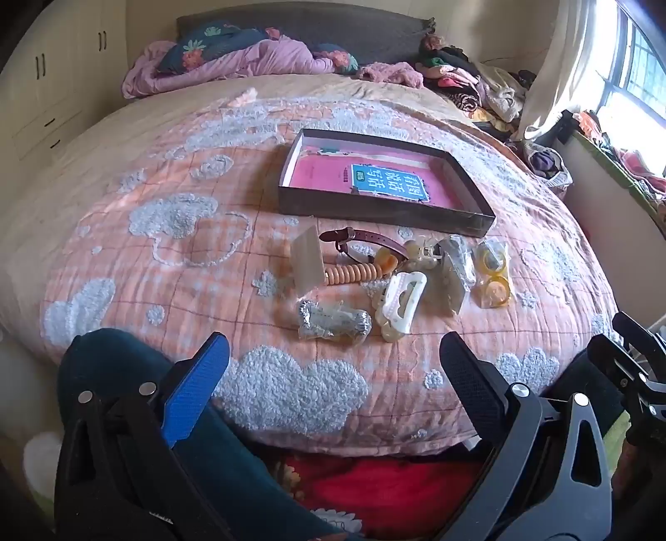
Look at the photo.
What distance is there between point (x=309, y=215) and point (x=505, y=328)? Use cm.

28.0 centimetres.

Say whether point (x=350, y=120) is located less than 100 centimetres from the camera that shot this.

Yes.

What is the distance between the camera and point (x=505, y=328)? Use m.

0.245 metres.

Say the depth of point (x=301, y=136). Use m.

0.440 metres.

